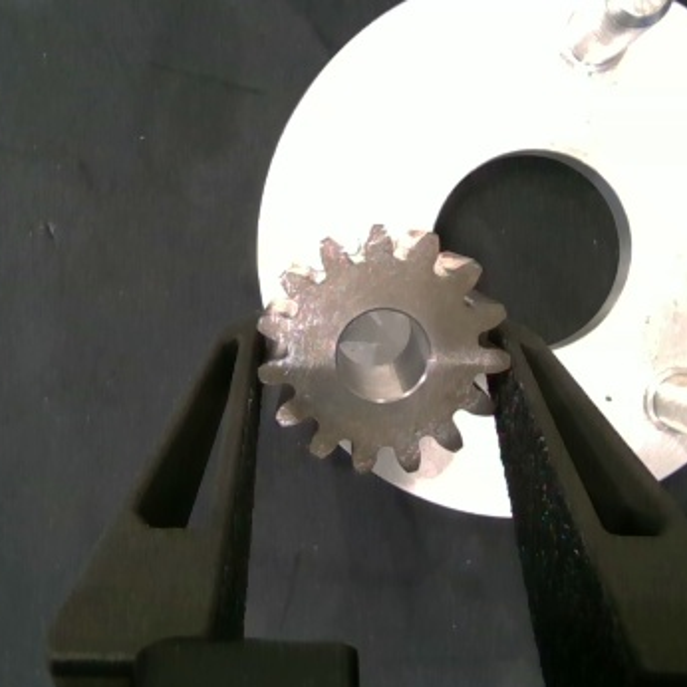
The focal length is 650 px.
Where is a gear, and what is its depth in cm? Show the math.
Location: (402, 368)
Endpoints: (273, 349), (499, 349)
Apparent size = 499 - 273 = 226 px
Physical size ≈ 3.8 cm
Depth = focal length * physical size / apparent size = 650 * 3.8 / 226 = 10.9 cm
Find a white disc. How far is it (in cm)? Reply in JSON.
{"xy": [449, 90], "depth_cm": 15.5}
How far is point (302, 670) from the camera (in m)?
0.061
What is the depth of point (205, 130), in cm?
16.4
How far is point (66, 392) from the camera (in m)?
0.172
